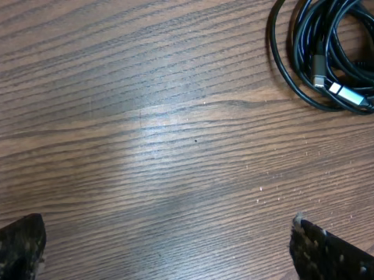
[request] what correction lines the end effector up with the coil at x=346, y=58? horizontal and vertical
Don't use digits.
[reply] right fourteen centimetres / up four centimetres
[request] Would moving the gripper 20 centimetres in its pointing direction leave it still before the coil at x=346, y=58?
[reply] nope
